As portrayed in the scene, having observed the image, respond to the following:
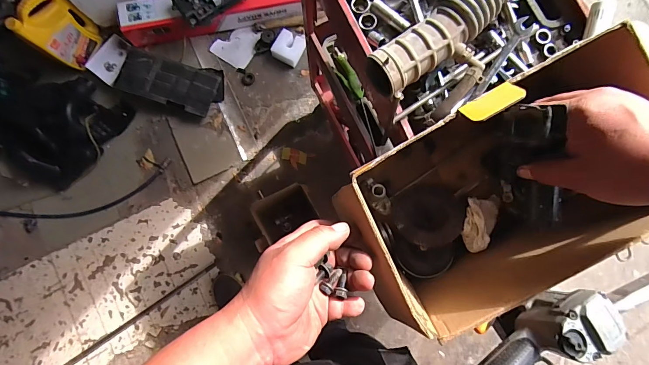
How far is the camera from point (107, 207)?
4.292ft

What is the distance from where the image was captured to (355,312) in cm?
34.7

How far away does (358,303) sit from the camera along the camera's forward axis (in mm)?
349

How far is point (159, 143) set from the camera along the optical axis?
135.7cm

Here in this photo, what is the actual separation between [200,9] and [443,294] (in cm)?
126.5

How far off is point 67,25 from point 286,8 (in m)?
0.805

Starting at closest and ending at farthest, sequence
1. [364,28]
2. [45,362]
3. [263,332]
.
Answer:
[263,332] < [364,28] < [45,362]

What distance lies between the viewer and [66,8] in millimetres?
1254

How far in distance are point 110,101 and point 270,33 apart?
0.680 metres

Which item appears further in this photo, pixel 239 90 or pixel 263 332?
pixel 239 90

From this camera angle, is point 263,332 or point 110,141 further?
point 110,141

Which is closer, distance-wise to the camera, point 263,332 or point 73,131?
point 263,332

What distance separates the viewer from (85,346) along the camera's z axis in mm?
1238

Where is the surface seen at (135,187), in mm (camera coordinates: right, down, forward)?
(-714, 17, 1311)

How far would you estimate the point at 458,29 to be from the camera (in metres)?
0.498

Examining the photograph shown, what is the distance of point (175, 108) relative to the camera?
134.1 centimetres

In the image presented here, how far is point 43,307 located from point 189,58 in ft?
3.517

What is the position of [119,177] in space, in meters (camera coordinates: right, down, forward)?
(-0.775, -0.019, 1.310)

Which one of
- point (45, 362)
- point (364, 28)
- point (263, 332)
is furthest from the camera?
point (45, 362)

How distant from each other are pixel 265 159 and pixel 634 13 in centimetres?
165.4

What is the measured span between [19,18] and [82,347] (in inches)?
44.90

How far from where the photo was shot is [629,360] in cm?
126.1

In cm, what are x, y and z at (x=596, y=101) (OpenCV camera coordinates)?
(22.3, -6.6, 28.4)
